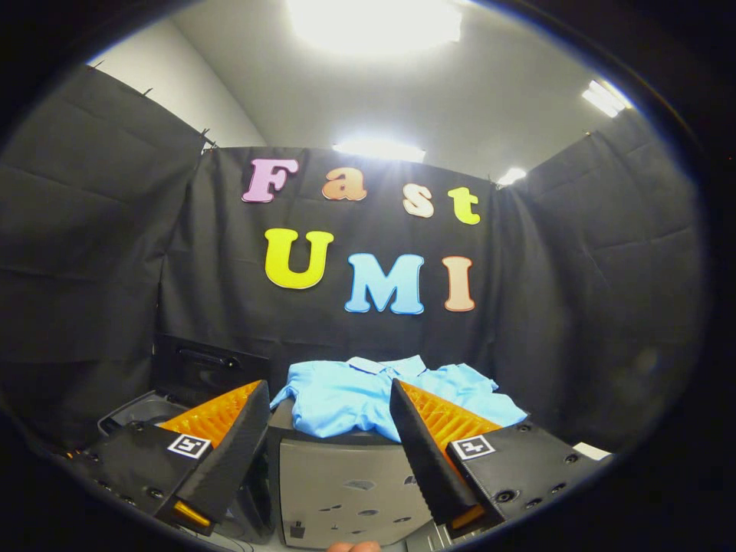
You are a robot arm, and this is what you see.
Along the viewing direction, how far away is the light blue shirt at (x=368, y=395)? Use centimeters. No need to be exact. The light blue shirt at (x=368, y=395) sits about 34 cm away.
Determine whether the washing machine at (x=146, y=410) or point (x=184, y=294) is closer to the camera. The washing machine at (x=146, y=410), I think.
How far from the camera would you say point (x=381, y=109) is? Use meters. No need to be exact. Depth: 2.02 m.
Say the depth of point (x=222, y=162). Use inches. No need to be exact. That's 43 in.
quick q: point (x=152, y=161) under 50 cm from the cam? No.
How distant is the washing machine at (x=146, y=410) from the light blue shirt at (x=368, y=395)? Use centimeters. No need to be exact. It's about 63 cm.
